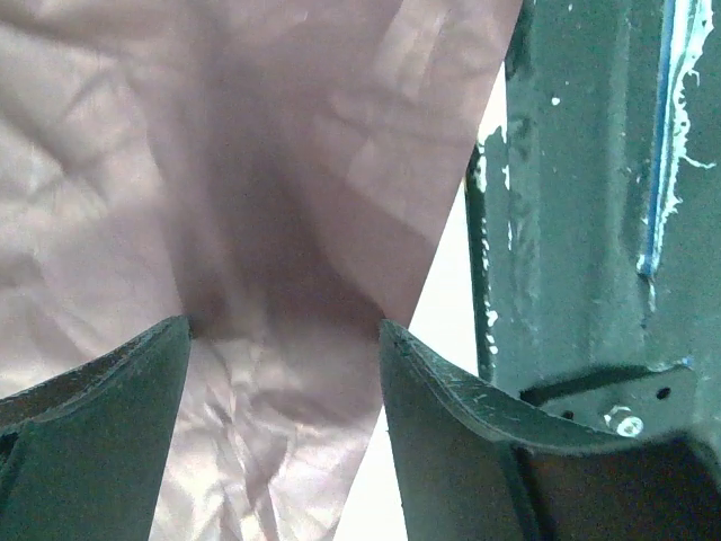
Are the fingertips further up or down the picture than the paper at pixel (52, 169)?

The fingertips are further down in the picture.

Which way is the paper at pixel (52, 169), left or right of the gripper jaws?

It's left for the paper at pixel (52, 169).

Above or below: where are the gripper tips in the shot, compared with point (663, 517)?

In the shot, the gripper tips are above point (663, 517).

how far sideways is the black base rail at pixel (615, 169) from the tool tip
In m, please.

0.110 metres right, more or less.

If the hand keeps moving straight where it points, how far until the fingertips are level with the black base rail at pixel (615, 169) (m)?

0.049 metres.

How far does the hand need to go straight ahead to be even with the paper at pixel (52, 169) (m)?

0.032 metres along the approach axis.

